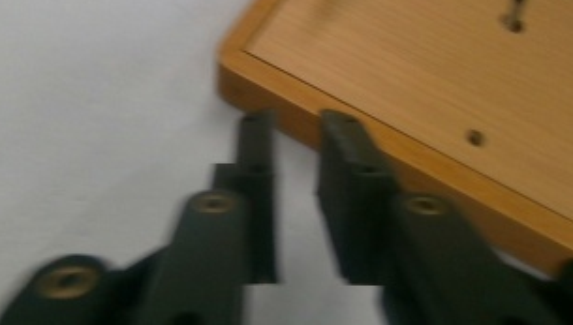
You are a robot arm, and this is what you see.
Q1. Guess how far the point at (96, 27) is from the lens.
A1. 14.5 cm

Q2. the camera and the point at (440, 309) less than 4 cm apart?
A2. nope

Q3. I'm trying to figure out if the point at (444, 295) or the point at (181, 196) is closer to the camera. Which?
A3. the point at (444, 295)

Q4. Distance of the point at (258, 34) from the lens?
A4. 13.5 cm

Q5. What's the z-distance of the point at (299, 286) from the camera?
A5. 11.9 cm

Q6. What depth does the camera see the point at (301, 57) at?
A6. 13.3 cm

